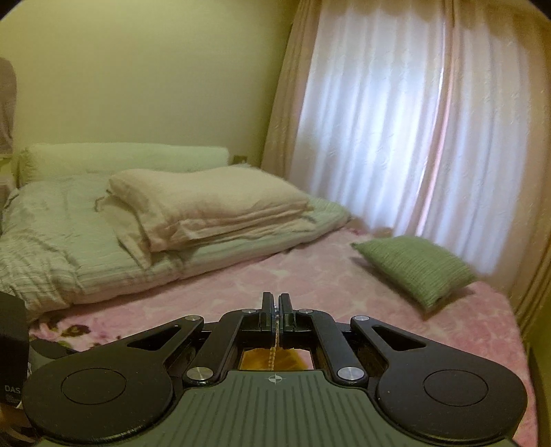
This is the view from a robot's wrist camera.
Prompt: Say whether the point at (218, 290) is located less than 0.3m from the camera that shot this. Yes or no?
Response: No

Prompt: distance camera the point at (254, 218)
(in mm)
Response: I'd estimate 864mm.

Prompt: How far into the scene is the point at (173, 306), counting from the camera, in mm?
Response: 570mm from the camera.

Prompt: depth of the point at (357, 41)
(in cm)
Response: 168.3cm or so.

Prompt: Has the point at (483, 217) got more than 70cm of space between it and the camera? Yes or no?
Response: Yes

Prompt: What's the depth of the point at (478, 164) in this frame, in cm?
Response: I'd say 133.5cm.

